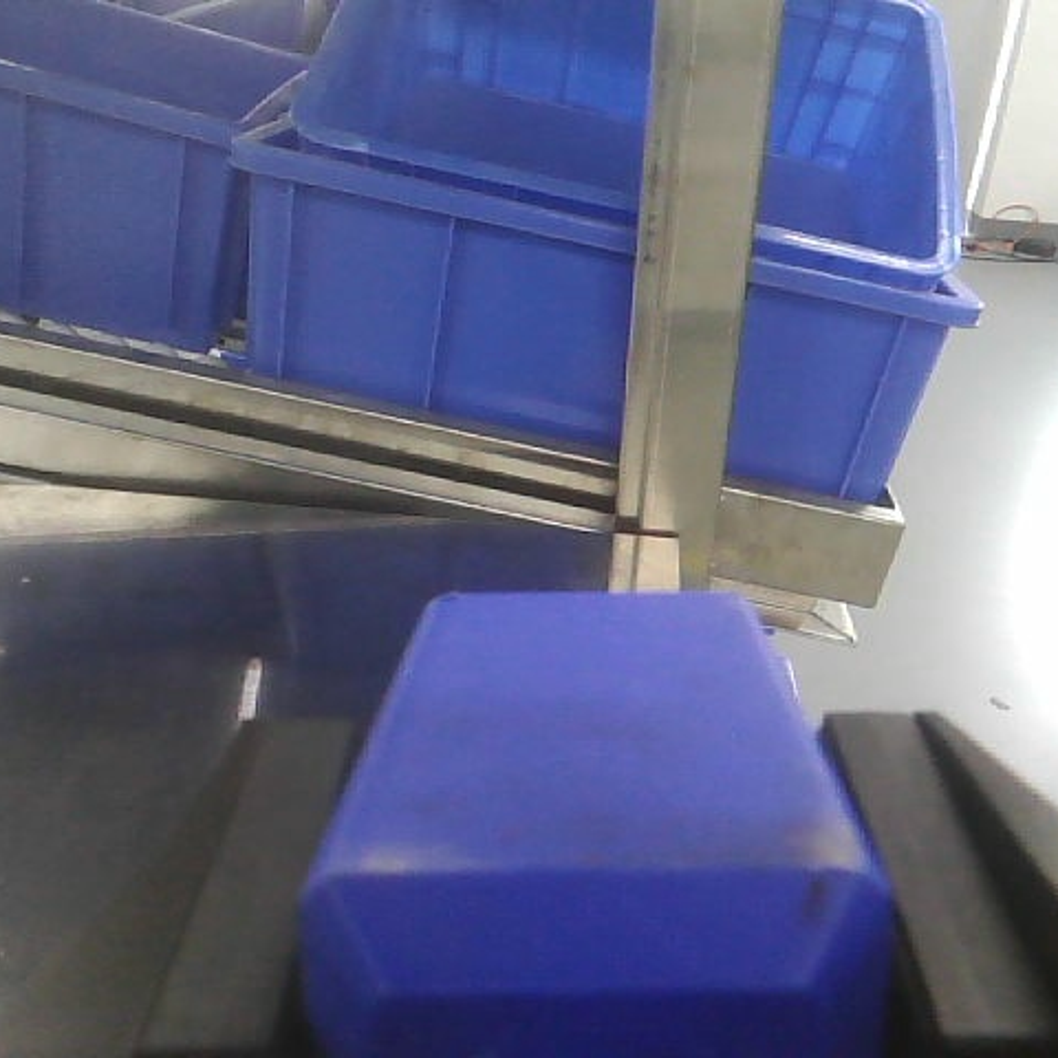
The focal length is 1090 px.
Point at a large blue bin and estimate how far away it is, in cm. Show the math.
Location: (598, 849)
Opposite edges: (331, 825), (858, 825)
Span in pixels = 858 - 331 = 527 px
True span ≈ 3.9 cm
Distance from the camera = focal length * true span / span in pixels = 1090 * 3.9 / 527 = 8.1 cm
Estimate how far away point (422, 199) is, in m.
0.683
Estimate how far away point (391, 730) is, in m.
0.096
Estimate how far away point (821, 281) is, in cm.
69.1
